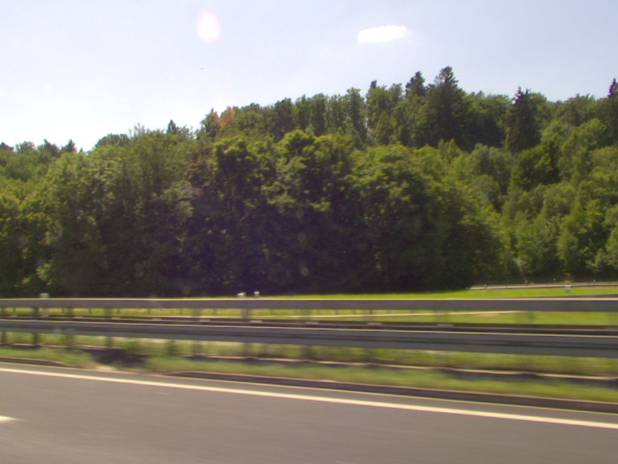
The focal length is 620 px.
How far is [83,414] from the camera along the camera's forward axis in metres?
7.69

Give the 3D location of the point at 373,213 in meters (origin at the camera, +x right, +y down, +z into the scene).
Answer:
(5.69, -1.57, 57.20)

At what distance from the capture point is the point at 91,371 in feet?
40.3

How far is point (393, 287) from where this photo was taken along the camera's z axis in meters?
61.5

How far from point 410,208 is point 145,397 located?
4782cm

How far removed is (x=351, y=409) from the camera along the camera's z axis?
8.43m

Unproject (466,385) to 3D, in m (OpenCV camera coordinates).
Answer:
(2.43, 2.28, 9.77)

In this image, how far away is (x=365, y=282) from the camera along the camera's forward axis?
58.9 metres

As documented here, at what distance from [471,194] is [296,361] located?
64.8 m

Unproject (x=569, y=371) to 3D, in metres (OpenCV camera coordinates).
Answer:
(4.24, 2.20, 10.49)

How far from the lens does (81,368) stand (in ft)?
43.5

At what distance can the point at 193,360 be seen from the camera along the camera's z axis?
12.9 meters

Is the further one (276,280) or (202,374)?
(276,280)

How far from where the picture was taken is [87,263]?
55153 mm

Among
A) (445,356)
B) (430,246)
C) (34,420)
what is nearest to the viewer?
(34,420)

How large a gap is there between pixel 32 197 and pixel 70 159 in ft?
21.9

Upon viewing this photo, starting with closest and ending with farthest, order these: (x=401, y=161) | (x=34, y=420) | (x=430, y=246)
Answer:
(x=34, y=420) < (x=430, y=246) < (x=401, y=161)

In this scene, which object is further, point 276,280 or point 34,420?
point 276,280

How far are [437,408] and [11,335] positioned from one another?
13.3m

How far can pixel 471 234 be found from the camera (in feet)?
245

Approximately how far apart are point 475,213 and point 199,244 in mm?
31974

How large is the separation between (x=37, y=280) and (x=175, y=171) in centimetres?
1616

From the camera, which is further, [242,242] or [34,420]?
[242,242]
